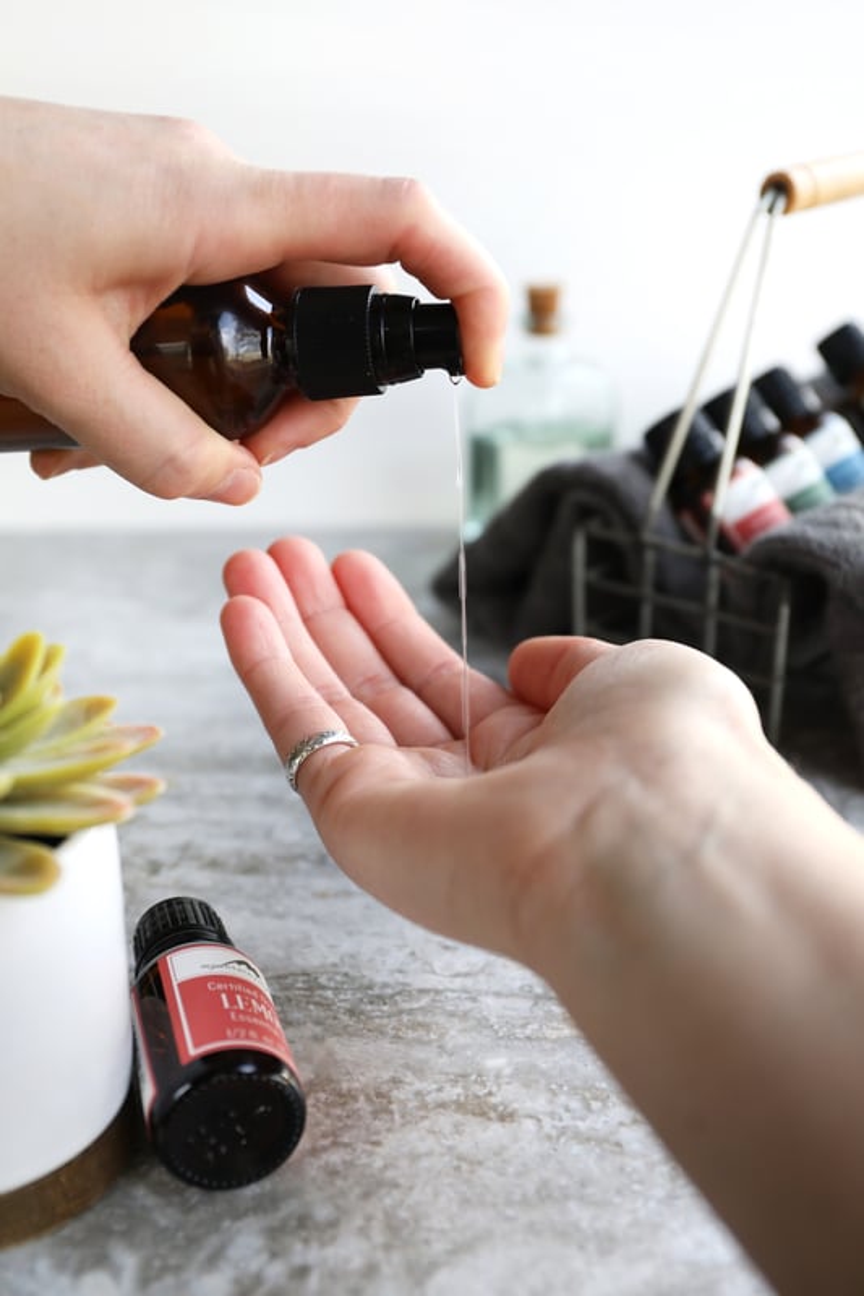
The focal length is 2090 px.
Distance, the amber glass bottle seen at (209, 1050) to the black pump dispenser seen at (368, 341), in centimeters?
15.2 centimeters

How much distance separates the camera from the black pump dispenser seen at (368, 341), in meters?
0.445 meters

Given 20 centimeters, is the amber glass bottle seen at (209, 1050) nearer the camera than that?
no

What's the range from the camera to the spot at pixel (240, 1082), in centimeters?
40.3 centimeters

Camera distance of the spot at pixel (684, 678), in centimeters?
44.7 centimeters

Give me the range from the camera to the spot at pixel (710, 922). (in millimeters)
387 millimeters

